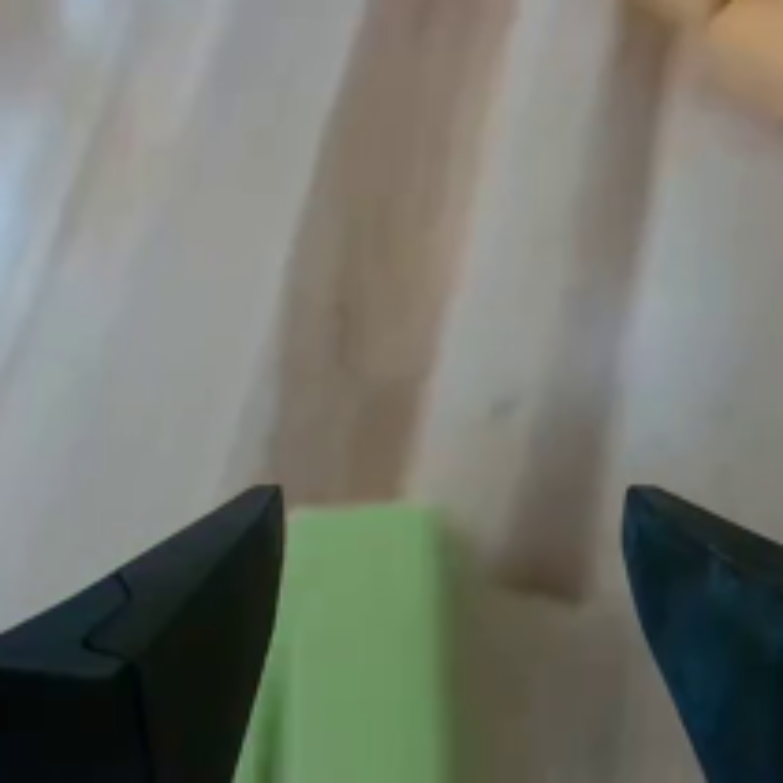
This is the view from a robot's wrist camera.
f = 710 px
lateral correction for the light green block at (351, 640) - left: 2.0 centimetres
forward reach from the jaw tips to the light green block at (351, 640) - 2.9 centimetres
